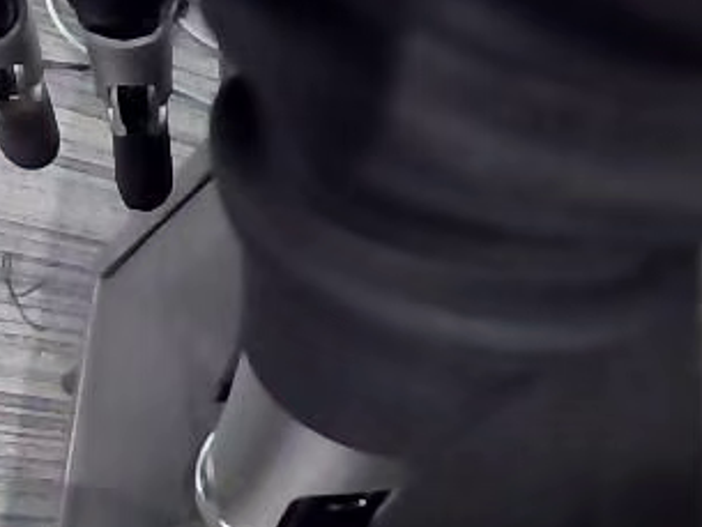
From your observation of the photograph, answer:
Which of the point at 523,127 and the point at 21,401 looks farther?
the point at 21,401

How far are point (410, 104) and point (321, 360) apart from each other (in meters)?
0.034

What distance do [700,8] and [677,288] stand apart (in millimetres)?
30

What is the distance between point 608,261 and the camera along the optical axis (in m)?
0.066

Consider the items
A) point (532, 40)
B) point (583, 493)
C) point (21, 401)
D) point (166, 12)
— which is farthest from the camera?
point (21, 401)

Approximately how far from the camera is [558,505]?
80mm

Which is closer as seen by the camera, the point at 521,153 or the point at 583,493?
the point at 521,153

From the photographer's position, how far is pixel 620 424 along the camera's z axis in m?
0.075

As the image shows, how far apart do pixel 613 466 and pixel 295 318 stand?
3.5 centimetres

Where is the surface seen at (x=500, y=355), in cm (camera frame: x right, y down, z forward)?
(1.4, 0.9, 7.0)

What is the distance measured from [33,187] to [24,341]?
0.437ft

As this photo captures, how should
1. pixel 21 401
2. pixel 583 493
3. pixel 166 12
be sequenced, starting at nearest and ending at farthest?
pixel 583 493 < pixel 166 12 < pixel 21 401

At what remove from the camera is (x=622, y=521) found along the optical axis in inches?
2.88

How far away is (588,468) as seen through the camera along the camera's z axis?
0.077 meters

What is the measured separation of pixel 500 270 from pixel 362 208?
1.4cm

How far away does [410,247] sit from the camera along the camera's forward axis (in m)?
0.065

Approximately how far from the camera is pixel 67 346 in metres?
0.558

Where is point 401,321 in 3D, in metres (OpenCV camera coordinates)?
(0.005, 0.006, 0.071)

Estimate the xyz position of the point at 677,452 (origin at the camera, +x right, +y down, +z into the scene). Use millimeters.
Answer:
(29, 18, 71)

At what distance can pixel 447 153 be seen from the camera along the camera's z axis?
5.5 cm

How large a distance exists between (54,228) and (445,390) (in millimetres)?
562

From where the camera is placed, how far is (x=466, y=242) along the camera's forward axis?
0.063m

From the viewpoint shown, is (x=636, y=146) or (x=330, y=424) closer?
(x=636, y=146)
